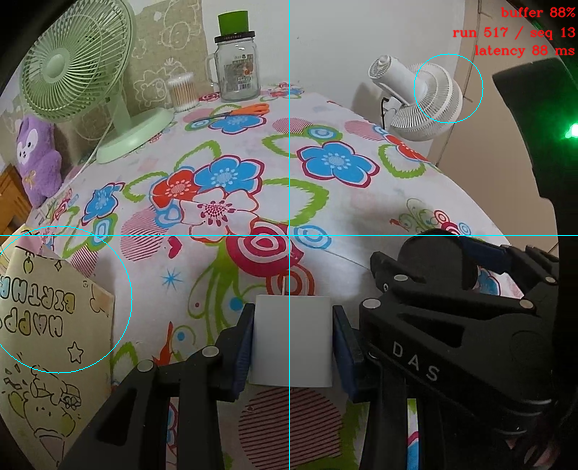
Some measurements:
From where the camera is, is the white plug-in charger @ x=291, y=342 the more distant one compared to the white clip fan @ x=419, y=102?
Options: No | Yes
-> No
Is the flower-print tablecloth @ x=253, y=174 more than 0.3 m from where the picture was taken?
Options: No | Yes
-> No
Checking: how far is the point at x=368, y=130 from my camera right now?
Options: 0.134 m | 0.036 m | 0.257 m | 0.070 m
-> 0.257 m
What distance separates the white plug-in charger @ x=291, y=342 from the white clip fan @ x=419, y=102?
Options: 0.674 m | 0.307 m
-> 0.674 m
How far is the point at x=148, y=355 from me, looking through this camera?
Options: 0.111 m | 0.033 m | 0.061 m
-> 0.111 m
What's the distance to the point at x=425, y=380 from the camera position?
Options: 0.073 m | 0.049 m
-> 0.049 m
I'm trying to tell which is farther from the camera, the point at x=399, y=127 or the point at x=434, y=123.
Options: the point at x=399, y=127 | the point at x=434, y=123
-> the point at x=399, y=127
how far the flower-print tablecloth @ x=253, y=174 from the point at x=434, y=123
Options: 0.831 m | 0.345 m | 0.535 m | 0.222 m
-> 0.535 m
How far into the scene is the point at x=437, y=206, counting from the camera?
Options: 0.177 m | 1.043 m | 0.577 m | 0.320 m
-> 0.177 m
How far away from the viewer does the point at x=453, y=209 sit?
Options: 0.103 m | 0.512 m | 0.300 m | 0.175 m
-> 0.175 m
